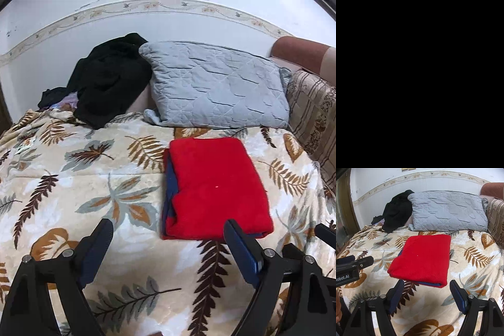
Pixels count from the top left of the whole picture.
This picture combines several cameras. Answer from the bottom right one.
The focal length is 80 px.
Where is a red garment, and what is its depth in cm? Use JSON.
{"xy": [423, 258], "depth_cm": 27.2}
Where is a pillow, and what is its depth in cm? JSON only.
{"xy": [448, 210], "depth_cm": 43.2}
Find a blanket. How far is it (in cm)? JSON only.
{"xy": [476, 271], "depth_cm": 25.6}
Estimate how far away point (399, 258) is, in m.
0.265
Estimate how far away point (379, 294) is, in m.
0.217
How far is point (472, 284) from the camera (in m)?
0.218
